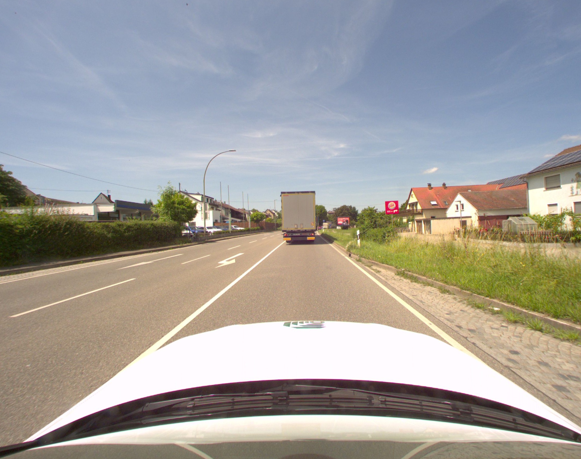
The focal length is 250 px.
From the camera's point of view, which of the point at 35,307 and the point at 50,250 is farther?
the point at 50,250

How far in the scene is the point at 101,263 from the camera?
12226 millimetres

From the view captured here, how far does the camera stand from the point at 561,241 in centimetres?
556

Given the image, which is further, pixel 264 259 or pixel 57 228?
pixel 57 228

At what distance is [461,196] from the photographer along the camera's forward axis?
3940 centimetres

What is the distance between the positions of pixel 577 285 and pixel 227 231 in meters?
33.4

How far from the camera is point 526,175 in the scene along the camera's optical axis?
87.1ft

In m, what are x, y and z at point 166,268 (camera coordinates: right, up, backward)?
(-4.61, -1.43, -9.66)

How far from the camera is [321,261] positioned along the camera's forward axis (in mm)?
10471

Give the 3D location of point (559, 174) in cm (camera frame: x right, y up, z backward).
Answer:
(2614, 529, -2342)

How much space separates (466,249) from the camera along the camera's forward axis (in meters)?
7.07

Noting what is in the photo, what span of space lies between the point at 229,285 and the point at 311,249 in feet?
30.7

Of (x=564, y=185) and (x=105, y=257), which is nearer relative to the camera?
(x=105, y=257)

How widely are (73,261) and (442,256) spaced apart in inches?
600

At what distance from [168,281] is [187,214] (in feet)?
55.7

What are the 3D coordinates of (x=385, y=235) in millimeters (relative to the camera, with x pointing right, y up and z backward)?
(6563, -424, -17177)

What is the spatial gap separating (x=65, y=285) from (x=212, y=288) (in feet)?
14.3

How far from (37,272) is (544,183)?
129 ft

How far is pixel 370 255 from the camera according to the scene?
9816 mm

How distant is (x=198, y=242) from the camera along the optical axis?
22235mm

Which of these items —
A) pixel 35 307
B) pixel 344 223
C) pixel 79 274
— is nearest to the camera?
pixel 35 307

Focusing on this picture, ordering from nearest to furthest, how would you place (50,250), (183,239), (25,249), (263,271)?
(263,271) < (25,249) < (50,250) < (183,239)

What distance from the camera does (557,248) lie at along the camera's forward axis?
561cm
